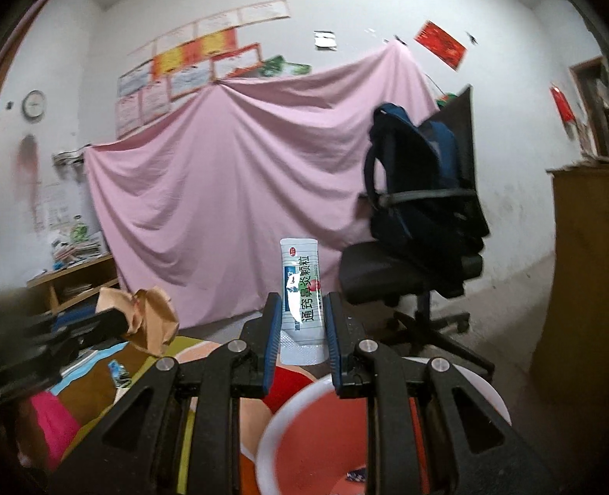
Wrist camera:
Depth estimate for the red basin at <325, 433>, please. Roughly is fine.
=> 0.26 m
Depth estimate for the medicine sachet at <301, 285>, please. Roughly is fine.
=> 0.13 m
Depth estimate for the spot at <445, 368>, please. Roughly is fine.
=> 0.06 m
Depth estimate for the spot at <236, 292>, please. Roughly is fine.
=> 1.11 m
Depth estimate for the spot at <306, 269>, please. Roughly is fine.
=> 0.13 m
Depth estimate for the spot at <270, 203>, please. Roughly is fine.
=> 1.05 m
